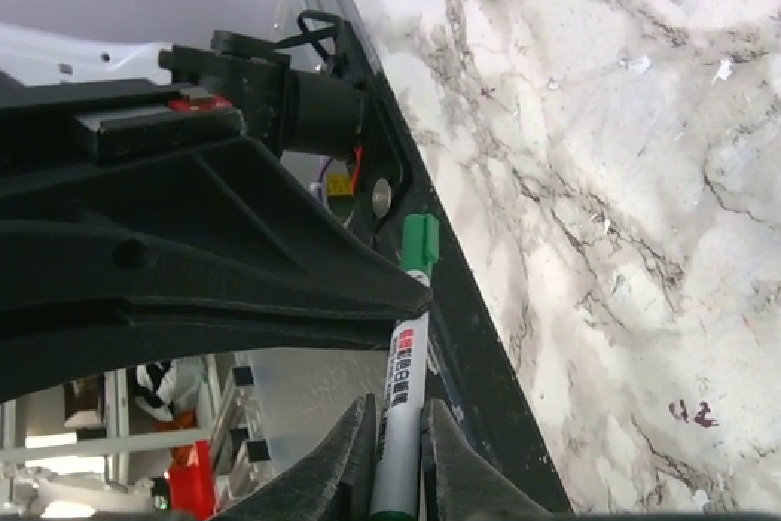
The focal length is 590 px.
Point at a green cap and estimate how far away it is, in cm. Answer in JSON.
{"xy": [420, 228], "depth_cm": 20.6}
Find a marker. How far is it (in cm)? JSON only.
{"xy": [394, 506], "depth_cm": 11.4}
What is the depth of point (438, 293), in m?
0.399
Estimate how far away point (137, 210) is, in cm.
15.4
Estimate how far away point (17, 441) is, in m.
1.991
